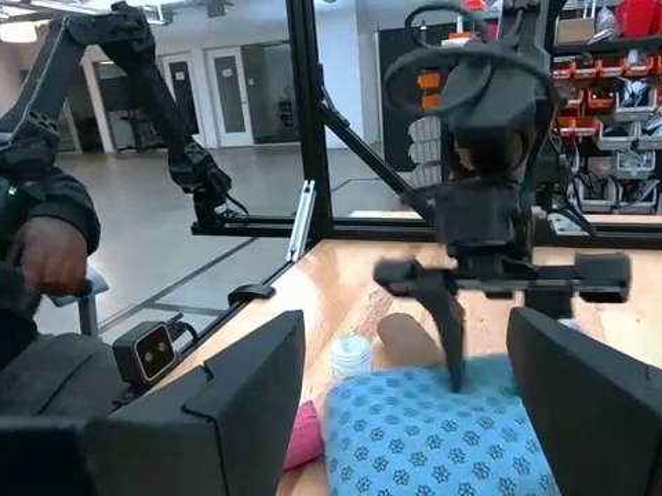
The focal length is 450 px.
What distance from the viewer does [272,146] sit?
5.337 m

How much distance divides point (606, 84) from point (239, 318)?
209.2 centimetres

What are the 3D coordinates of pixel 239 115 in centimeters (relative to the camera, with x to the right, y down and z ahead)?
(-103.7, -152.2, 517.2)

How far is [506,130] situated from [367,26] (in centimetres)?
473.0

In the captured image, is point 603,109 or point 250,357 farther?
point 603,109

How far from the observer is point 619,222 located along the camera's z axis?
698mm

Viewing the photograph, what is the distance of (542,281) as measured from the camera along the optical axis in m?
0.299

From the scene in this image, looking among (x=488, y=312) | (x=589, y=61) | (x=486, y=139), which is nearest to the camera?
(x=486, y=139)

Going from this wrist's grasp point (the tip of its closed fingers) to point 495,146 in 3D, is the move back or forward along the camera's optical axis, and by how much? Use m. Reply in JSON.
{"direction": "forward", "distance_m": 0.182}

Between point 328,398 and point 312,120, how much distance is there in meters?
0.520

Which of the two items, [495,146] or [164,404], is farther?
[495,146]

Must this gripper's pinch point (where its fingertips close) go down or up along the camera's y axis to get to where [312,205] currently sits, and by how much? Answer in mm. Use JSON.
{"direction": "up", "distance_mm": 91}

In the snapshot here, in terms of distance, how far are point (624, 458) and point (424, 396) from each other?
0.833 ft

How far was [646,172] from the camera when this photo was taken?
1.879 metres

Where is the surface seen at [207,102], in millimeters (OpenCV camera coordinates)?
(-1392, -1654, 5160)

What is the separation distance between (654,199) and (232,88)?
4384mm

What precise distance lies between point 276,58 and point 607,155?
3.897 meters

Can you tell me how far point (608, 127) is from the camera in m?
1.947

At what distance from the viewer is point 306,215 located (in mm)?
758

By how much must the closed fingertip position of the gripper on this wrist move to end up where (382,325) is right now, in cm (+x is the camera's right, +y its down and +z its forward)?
(3.5, 6.0, 34.1)

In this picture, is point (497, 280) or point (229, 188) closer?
point (497, 280)

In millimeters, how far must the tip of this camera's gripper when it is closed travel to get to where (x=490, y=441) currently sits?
193

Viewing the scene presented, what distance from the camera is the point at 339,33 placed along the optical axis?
4.609 metres

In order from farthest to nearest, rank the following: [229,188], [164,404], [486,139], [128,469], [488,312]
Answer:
[229,188] → [488,312] → [486,139] → [164,404] → [128,469]

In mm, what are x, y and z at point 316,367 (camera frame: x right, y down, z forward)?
(-13, 117, 436)

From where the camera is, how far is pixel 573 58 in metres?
1.928

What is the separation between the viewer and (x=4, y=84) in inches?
196.81
